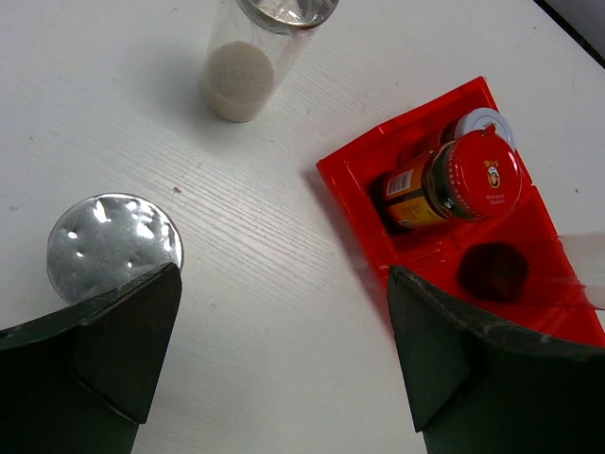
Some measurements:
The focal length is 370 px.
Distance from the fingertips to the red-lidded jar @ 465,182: 17.1 centimeters.
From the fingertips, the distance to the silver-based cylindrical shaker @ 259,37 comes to 15.0 centimeters.
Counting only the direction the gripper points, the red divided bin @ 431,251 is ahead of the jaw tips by 10.8 centimeters.
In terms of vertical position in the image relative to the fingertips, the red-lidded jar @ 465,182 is further up.
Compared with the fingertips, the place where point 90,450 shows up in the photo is lower.
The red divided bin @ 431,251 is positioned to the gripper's right.
